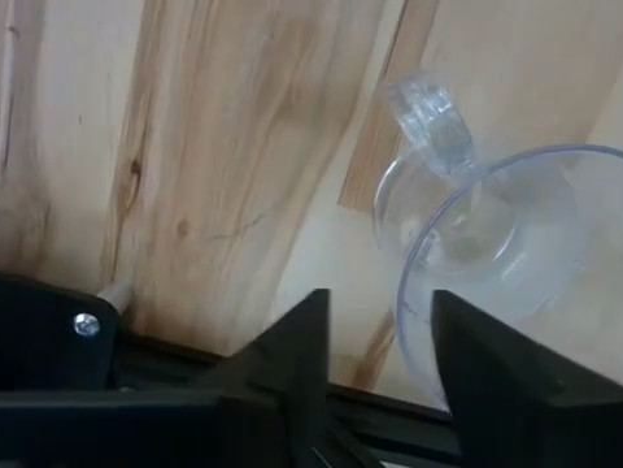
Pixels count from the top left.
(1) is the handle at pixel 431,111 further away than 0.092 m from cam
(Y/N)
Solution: Y.
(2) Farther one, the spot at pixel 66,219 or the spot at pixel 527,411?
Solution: The spot at pixel 66,219.
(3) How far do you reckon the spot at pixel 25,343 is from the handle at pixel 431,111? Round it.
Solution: 0.18 m.
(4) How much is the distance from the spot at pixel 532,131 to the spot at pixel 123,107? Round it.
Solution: 0.16 m.
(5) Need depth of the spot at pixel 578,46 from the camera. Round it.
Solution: 0.15 m.
